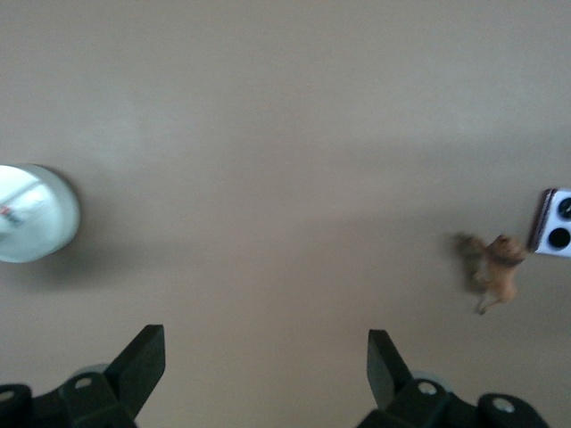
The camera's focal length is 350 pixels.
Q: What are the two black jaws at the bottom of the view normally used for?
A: Gripping and picking up objects
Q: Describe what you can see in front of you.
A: A plain, light greyish-beige surface fills most of the view, with your two black gripper fingers at the bottom. A pale round object is partly in view on the left, and a small brown animal figurine sits on the right. Next to the figurine, a white object with black circles is cut off by the right edge.
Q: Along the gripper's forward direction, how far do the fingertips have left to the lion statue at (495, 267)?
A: roughly 25.1 cm
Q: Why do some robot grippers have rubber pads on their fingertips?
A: Rubber adds friction, which helps keep held objects from slipping.
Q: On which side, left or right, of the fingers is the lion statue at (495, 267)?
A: right
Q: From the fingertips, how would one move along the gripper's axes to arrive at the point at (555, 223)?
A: right by 34.9 cm / up by 3.1 cm / forward by 27.5 cm
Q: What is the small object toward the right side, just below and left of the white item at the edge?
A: A small brown animal figurine
